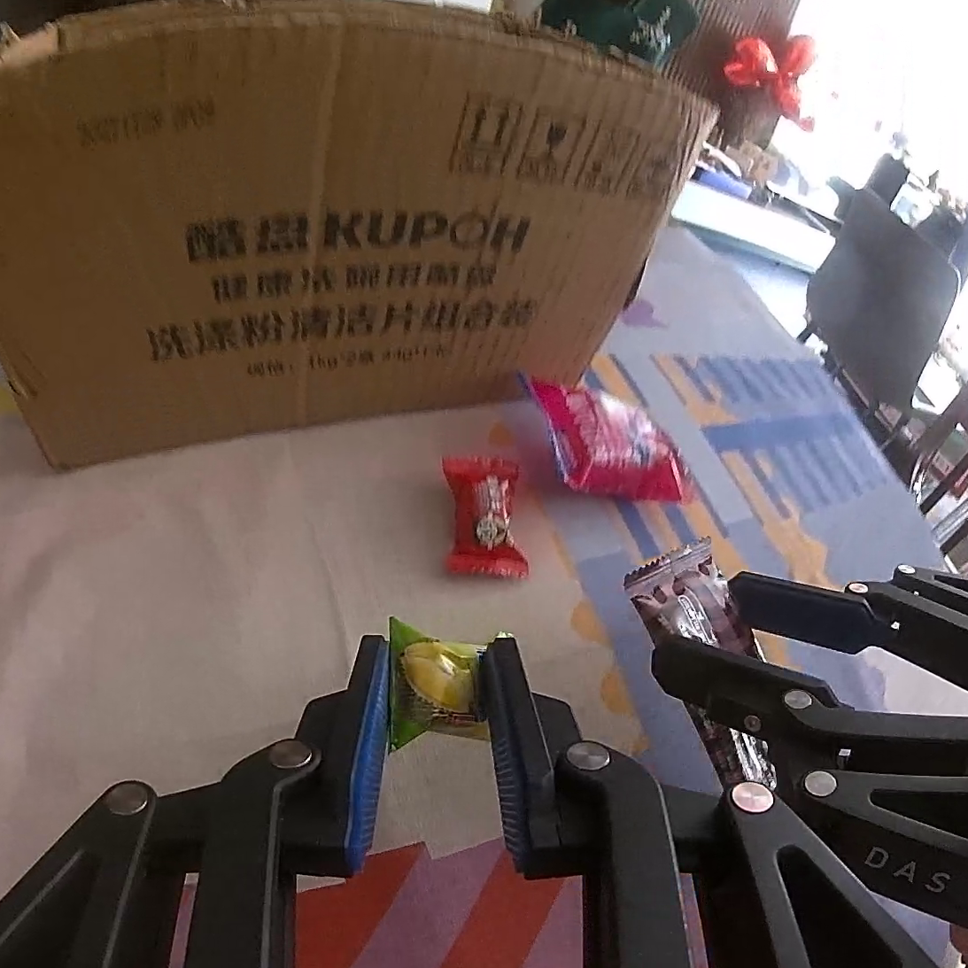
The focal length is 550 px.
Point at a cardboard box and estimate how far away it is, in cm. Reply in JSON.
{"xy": [224, 219], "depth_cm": 11.8}
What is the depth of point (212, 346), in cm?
15.3
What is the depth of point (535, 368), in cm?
21.8
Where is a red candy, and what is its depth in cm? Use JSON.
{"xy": [480, 483], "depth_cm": 18.7}
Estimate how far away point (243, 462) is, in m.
0.19
